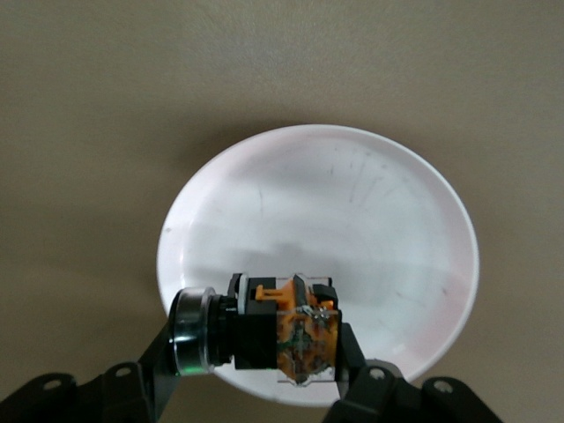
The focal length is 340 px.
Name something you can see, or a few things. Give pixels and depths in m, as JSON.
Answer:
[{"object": "orange switch", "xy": [264, 330], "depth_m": 0.127}]

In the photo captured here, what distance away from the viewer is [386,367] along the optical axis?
118mm

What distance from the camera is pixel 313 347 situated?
130mm

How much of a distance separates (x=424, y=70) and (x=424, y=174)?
0.180ft

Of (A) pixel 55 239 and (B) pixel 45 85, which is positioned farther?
(A) pixel 55 239

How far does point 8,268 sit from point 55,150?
0.317 ft

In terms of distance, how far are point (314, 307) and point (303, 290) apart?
0.40 inches

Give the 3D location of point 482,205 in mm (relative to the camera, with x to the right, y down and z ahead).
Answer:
(117, -4, 200)

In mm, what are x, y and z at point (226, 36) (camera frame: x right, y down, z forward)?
(-30, -92, 177)

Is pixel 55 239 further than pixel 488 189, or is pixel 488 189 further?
pixel 55 239

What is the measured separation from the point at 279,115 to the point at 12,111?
0.155m

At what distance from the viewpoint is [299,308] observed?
128 mm

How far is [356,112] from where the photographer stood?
0.612 ft

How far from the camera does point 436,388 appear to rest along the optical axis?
10.2 cm

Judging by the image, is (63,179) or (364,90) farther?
(63,179)

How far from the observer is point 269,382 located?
235 millimetres

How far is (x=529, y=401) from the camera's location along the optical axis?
0.247m

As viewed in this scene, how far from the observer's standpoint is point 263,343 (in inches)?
5.03
